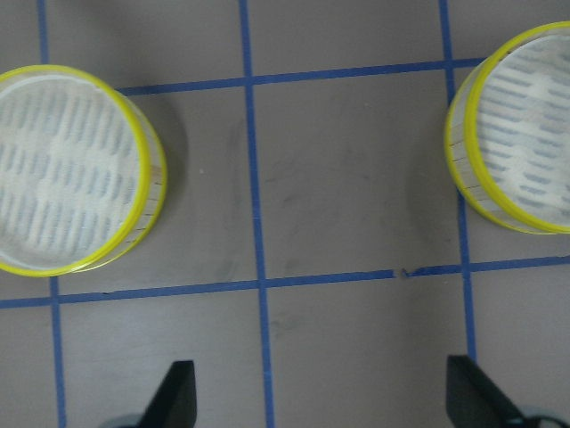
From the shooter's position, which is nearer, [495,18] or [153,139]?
[153,139]

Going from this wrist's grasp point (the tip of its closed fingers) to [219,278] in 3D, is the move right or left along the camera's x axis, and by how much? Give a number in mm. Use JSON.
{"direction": "left", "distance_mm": 94}

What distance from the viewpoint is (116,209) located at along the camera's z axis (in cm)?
45.3

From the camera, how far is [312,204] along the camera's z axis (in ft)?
1.582

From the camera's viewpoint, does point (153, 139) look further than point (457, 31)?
No

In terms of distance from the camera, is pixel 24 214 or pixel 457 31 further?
pixel 457 31

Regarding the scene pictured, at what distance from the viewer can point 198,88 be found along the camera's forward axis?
0.485 m

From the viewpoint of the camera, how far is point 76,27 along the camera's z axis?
48.7 cm

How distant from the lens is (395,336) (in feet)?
1.568

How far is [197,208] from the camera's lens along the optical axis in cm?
48.3

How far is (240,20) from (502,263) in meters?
0.420

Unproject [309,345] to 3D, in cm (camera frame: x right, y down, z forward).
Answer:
(2.2, 15.6, 47.9)

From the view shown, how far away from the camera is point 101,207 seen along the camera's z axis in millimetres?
453

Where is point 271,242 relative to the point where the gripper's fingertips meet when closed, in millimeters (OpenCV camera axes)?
(-33, -24, 322)

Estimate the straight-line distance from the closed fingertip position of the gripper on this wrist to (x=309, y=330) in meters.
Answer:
0.329

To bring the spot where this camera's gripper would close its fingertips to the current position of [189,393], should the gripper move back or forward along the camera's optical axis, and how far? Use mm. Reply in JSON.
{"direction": "back", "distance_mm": 24}

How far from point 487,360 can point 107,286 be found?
45.1 cm

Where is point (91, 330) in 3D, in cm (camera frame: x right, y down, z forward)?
(-23.4, 14.0, 48.2)

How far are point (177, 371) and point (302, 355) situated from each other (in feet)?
1.202

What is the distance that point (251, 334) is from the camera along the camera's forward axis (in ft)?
1.575

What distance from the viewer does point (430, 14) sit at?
1.592 ft

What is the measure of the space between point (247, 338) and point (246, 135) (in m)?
0.238

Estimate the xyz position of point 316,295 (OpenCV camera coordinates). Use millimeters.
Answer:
(31, 98, 480)

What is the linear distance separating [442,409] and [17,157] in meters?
0.556

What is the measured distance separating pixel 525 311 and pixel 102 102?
53.1 centimetres
